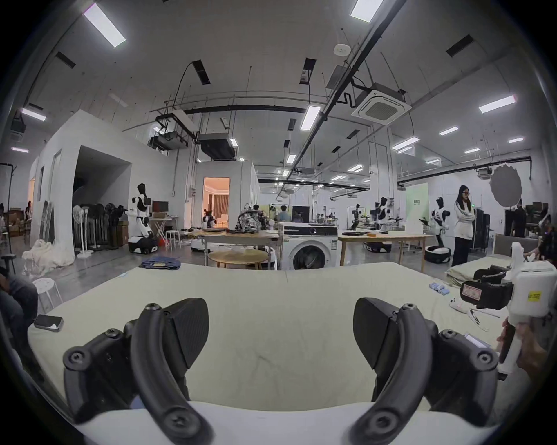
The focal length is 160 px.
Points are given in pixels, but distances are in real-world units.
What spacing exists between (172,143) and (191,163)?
117.4 centimetres

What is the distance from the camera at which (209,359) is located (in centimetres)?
31.7

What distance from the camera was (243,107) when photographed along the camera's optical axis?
11.595 ft

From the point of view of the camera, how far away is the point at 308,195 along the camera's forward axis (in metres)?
8.517

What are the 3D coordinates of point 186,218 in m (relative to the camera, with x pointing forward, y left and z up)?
(5.623, 3.481, 0.152)

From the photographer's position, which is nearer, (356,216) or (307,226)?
(307,226)

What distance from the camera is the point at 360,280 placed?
0.912 meters

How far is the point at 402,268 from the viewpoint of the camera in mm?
1063

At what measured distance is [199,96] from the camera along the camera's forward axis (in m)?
4.391

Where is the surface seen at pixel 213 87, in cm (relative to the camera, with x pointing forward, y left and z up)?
(412.5, 225.7, 468.4)

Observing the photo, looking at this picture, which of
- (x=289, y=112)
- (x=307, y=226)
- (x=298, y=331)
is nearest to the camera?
(x=298, y=331)

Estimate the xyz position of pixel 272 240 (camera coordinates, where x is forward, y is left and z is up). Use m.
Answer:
(1.752, 0.062, -0.189)

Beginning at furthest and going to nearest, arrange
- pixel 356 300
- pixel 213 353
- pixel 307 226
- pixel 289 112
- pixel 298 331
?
pixel 289 112
pixel 307 226
pixel 356 300
pixel 298 331
pixel 213 353

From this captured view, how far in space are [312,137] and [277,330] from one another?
590.8cm

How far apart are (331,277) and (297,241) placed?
69.7 centimetres

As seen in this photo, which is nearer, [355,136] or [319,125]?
[319,125]

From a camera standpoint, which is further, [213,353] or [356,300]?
[356,300]

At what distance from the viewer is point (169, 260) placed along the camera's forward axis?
38.51 inches

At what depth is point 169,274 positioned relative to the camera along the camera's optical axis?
2.705ft

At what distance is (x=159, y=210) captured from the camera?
4.439 metres

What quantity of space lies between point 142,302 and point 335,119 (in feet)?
26.559

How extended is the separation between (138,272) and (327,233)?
1661 mm

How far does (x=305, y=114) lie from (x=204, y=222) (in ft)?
11.651
